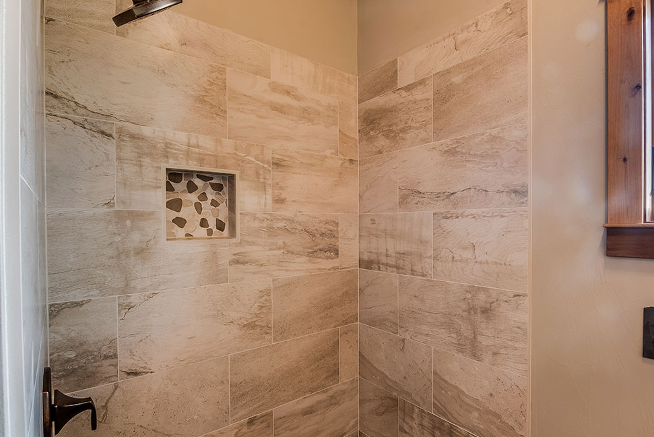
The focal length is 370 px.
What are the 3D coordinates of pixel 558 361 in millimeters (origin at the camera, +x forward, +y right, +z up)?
(1094, 677, -417)

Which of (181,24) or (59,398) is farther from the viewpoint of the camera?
(181,24)

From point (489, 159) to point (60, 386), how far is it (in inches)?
57.8

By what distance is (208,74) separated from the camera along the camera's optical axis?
51.8 inches

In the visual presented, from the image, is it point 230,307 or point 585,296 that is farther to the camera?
point 230,307

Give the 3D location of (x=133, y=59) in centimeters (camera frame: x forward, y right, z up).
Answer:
(116, -62, 51)

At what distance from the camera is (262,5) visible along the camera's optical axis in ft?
4.82

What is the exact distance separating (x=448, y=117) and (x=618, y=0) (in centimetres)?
56

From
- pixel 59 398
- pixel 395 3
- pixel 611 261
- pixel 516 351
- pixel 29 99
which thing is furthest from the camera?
pixel 395 3

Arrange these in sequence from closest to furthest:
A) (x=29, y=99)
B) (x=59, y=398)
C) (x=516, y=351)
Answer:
(x=29, y=99) < (x=59, y=398) < (x=516, y=351)

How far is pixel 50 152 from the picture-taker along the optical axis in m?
1.04

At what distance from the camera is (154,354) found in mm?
1220

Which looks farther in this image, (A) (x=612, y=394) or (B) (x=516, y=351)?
(B) (x=516, y=351)

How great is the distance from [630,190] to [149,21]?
149 cm

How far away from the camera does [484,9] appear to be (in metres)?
1.25

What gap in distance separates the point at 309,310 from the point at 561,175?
107 cm

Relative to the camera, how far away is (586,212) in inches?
40.3

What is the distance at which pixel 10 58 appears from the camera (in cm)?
25

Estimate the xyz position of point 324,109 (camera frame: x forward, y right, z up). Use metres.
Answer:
(1.64, -0.01, 0.49)

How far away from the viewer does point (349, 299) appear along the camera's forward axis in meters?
1.74

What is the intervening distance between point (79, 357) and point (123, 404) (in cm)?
21

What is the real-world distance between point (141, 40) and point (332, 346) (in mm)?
1404

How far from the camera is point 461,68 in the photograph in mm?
1318
